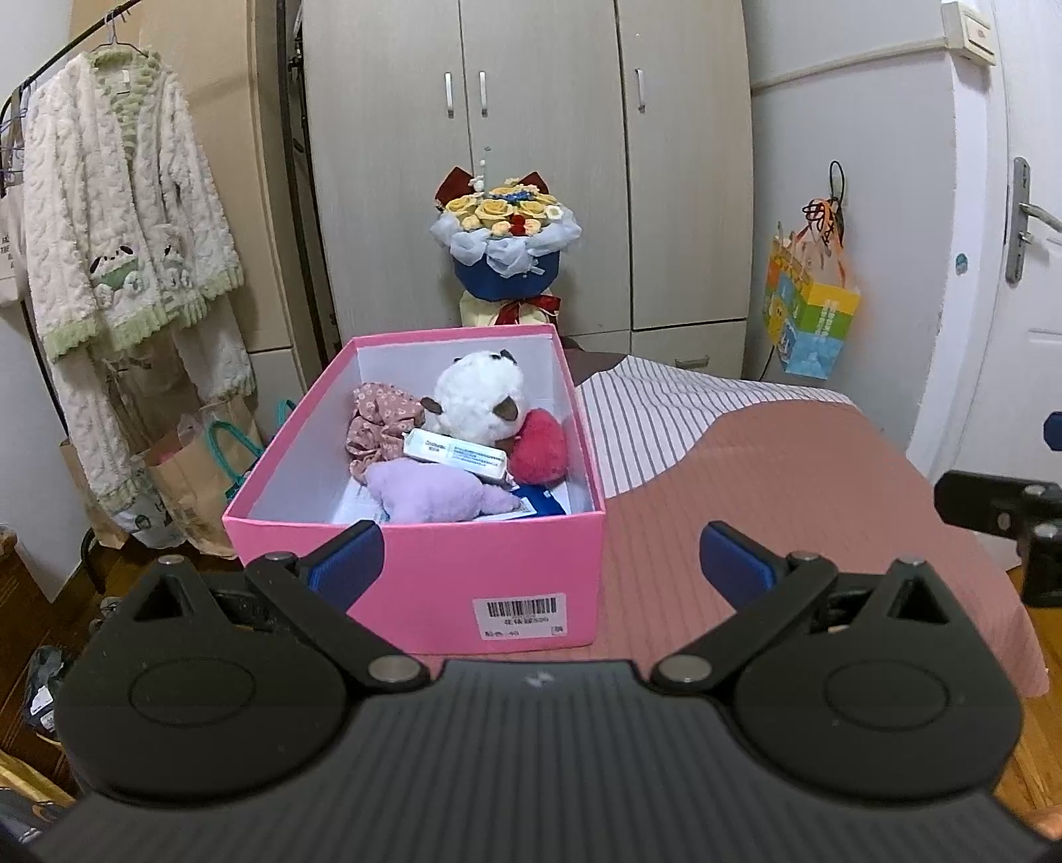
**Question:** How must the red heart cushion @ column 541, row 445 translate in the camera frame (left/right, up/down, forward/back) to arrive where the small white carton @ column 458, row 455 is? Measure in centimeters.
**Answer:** left: 6.2 centimeters, down: 0.6 centimeters, back: 2.8 centimeters

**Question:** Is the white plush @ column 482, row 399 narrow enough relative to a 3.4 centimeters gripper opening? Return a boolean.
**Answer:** false

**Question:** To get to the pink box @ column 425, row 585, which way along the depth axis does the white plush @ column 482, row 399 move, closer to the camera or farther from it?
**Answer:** closer

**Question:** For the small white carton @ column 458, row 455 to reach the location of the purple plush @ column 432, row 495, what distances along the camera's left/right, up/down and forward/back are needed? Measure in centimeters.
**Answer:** left: 1.1 centimeters, down: 2.3 centimeters, back: 4.4 centimeters

